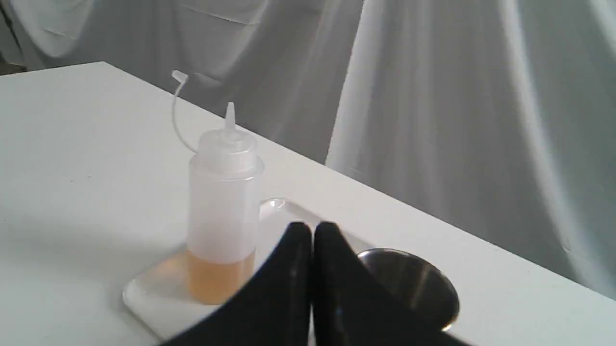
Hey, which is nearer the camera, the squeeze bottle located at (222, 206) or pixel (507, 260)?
The squeeze bottle located at (222, 206).

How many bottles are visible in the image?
One bottle

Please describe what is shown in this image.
A translucent bottle containing amber liquid and a metallic, round container stand on a pale tray on a white surface, with grey fabric hanging behind them and dark gripper parts in the foreground.

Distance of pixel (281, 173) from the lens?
67.5 cm.

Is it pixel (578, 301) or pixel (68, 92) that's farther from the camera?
Pixel (68, 92).

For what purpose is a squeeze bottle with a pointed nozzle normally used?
Dispensing liquids or sauces

